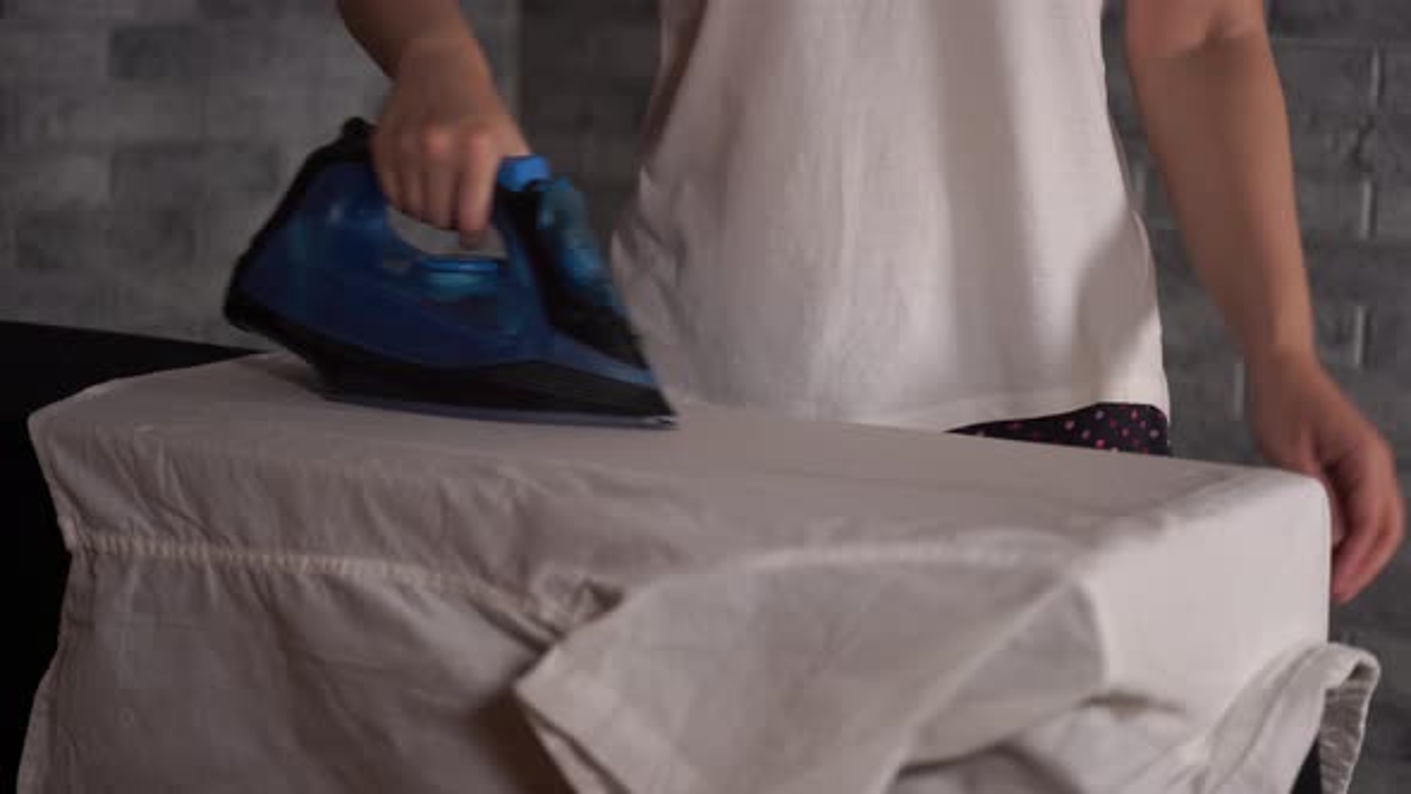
### Between point <859, 230> and the blue steam iron at <446, 302>, how far is it?
[A] 21 cm
[B] 33 cm
B

### Between point <522, 551> and point <1149, 644>, how far is it?
[A] 59 cm
[B] 33 cm
B

### Depth-wise, the blue steam iron at <446, 302> or point <1149, 644>: which comes first?
[A] point <1149, 644>
[B] the blue steam iron at <446, 302>
A

### How far back is point <859, 230> relative to point <522, 551>, as seen by the camera?
[A] 42 cm
[B] 60 cm
A

### How far off is point <749, 70> from whoever took this picture?
[A] 48 cm
[B] 95 cm
[C] 191 cm
C

